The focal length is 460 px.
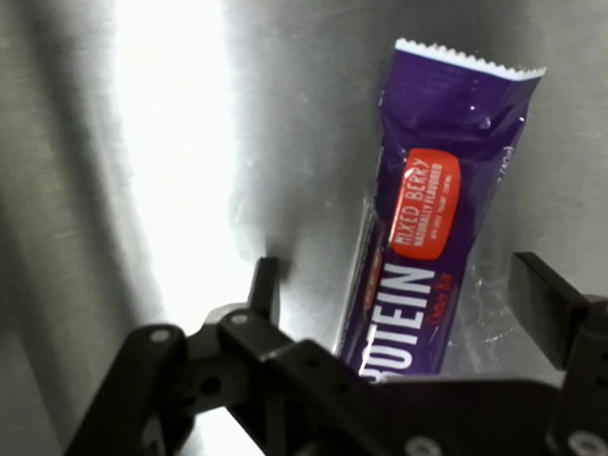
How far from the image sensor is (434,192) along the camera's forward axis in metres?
0.147

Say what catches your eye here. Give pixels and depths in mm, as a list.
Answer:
- sink (304,139): 161 mm

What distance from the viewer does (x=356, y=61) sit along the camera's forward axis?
0.155 meters

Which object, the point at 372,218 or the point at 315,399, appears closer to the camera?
the point at 315,399

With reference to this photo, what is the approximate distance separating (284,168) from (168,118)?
0.140 feet

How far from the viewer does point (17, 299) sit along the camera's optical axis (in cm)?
14.9

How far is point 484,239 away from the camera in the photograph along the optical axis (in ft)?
0.567

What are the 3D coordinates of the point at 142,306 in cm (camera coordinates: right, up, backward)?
(-6.0, -2.9, -17.4)

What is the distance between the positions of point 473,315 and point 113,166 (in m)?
0.145

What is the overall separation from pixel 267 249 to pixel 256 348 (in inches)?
2.82

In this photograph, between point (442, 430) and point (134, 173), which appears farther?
point (134, 173)

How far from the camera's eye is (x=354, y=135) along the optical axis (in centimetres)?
16.1

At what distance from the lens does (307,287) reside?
0.576ft

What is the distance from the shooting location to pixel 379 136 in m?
0.162

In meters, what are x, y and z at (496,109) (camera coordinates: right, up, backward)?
(0.060, 0.037, -0.143)

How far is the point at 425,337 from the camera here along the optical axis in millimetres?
159

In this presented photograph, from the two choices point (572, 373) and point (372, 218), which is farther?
point (372, 218)

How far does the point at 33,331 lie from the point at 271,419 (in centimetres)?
9.8
